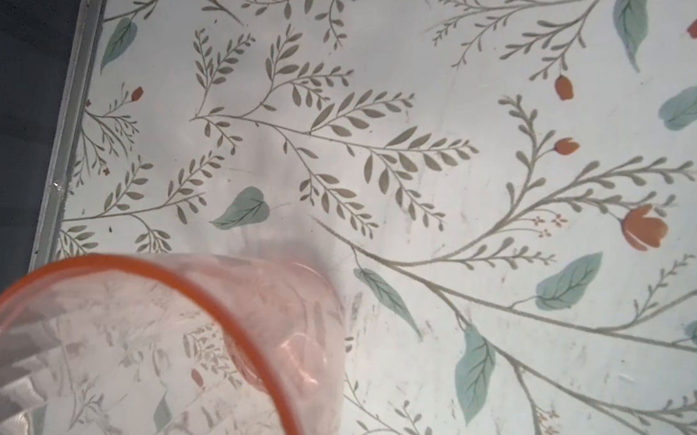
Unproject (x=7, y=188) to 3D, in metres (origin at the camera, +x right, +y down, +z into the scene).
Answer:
(-0.225, -0.018, 0.248)

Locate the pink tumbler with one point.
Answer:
(137, 418)

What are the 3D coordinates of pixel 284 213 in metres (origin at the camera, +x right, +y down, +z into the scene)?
(-0.034, -0.002, 0.214)

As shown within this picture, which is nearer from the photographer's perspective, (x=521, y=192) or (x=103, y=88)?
(x=521, y=192)

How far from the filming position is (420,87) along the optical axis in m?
0.209

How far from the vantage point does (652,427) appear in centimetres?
19.7

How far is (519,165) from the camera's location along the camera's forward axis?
0.204 meters

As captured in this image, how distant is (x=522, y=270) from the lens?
203mm

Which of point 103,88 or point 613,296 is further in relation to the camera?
point 103,88

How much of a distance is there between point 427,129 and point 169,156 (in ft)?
0.438

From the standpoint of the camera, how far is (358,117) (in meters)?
0.212

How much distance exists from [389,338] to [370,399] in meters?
0.029

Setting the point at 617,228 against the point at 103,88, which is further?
the point at 103,88

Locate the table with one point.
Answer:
(521,138)

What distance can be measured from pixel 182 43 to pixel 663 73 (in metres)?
0.219

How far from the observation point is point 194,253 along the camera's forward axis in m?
0.219

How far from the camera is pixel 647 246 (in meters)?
0.199

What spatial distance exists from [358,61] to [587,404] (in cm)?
17.2

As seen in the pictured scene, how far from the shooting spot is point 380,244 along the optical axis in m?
0.209
